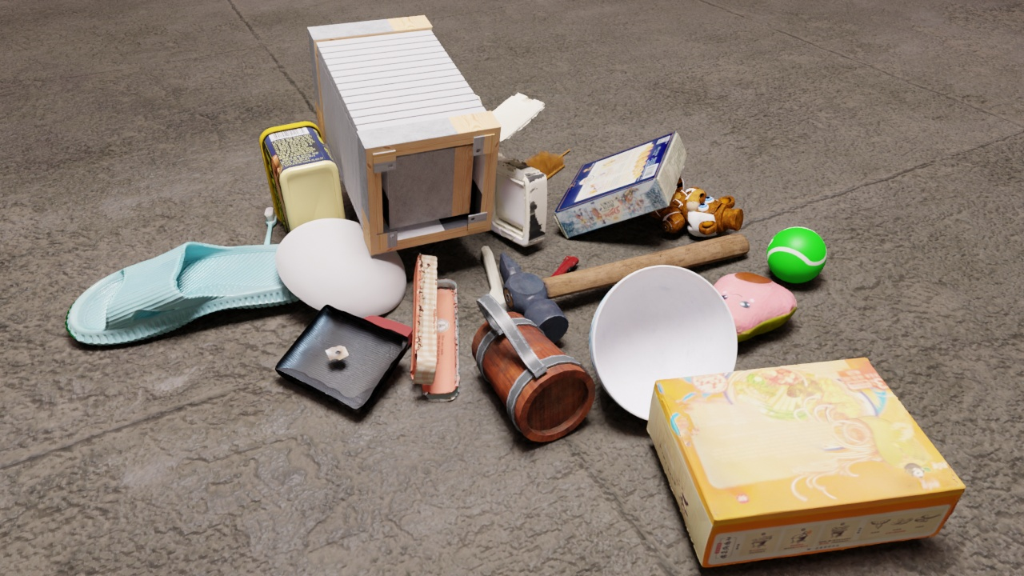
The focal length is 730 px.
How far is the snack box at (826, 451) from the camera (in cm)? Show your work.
Opposite edges: (667, 485), (937, 449)
Real size ≈ 22.3 cm
Size in the image = √((937 − 667)² + (485 − 449)²) = 272 px
Distance from the camera = focal length × real size / size in the image = 730 × 22.3 / 272 = 59.8 cm
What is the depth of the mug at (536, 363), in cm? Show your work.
Opposite edges: (477, 301), (592, 404)
Real size ≈ 14.3 cm
Size in the image = √((592 − 477)² + (404 − 301)²) = 154 px
Distance from the camera = focal length × real size / size in the image = 730 × 14.3 / 154 = 67.8 cm
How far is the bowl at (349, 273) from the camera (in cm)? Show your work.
Opposite edges: (275, 267), (403, 267)
Real size ≈ 14.4 cm
Size in the image = 403 − 275 = 128 px
Distance from the camera = focal length × real size / size in the image = 730 × 14.4 / 128 = 82.1 cm
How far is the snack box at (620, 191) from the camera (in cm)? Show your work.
Opposite edges: (555, 211), (684, 164)
Real size ≈ 17.7 cm
Size in the image = √((684 − 555)² + (211 − 164)²) = 137 px
Distance from the camera = focal length × real size / size in the image = 730 × 17.7 / 137 = 94.3 cm
